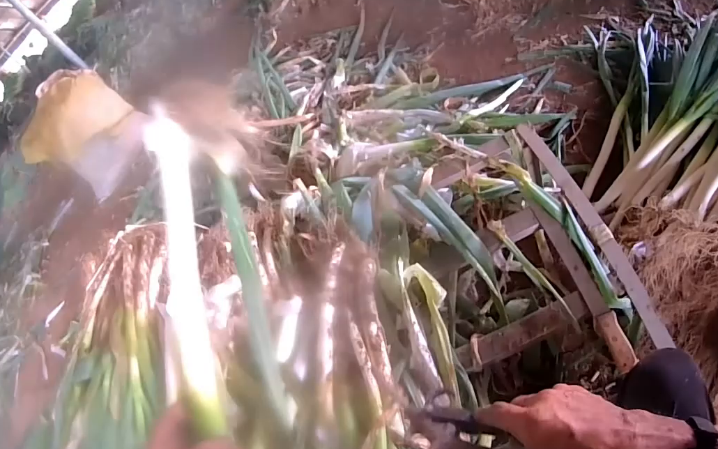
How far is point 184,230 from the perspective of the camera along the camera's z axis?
37.0 centimetres

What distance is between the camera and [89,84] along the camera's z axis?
156.1cm

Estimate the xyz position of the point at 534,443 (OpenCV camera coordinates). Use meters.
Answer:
(0.138, 0.160, 0.277)

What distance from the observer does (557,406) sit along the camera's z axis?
0.288 m

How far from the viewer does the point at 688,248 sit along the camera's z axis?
0.593 metres

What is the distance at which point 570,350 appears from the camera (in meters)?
0.743

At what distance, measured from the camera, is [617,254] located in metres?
0.568

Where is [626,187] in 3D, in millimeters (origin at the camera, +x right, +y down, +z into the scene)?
(579, -100, 798)

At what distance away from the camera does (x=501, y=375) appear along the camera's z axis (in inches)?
30.28

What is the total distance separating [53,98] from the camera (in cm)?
142.8

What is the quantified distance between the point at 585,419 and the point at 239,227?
512 millimetres

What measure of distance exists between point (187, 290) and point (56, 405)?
0.445 m

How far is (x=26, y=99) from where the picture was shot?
504.2 centimetres

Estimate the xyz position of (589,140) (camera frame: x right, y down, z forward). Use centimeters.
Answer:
(58.7, -23.0, 97.1)

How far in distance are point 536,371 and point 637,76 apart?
2.682 ft
